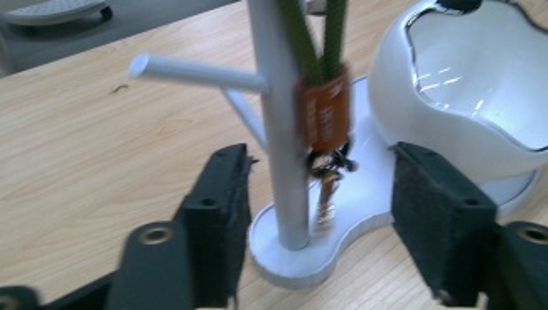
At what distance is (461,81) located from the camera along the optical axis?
0.921 ft

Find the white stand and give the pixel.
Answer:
(279, 127)

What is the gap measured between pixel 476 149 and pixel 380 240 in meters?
0.085

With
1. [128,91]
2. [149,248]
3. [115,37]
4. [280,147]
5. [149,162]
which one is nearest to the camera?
[149,248]

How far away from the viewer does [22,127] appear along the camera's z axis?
342mm

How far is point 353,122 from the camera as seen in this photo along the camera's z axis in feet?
1.012

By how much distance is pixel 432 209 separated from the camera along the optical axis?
0.081m

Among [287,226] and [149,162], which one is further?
[149,162]

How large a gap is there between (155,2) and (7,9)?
87.4cm

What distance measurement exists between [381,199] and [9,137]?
32.7 cm

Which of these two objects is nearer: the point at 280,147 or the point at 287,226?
the point at 280,147

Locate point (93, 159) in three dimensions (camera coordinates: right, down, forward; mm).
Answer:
(-150, 4, 309)

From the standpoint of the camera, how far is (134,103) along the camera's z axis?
14.09 inches

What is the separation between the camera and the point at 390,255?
0.769 feet

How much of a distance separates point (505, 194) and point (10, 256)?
1.101 ft

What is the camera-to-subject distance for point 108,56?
42.1cm

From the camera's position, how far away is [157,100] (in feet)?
1.182

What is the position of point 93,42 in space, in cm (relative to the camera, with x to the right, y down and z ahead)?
(-83.8, -52.2, 171.4)
